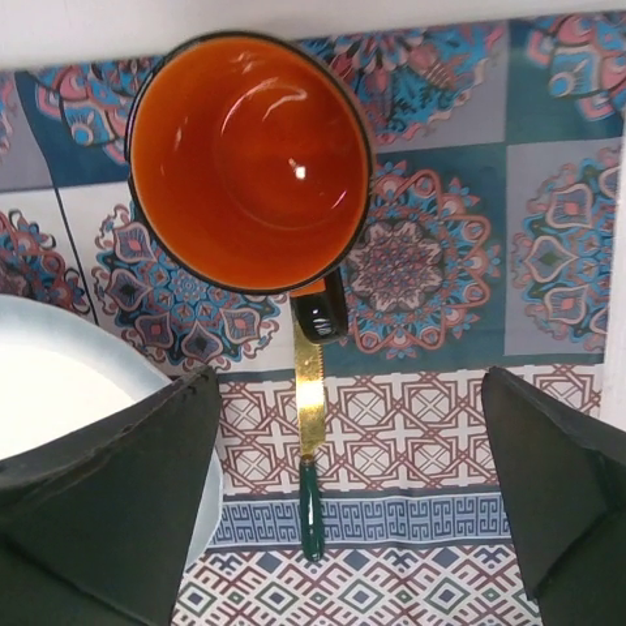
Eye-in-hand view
### Would the plate seen at (20, 359) appear on the right or left if this photo were shown mirrored?
right

### If a wipe transition reveals the image starting from the left edge, is the gripper revealed before or after the orange mug?
after

### Would lifting the plate seen at (20, 359) straight up in the picture leave it on the left side of the image?
yes

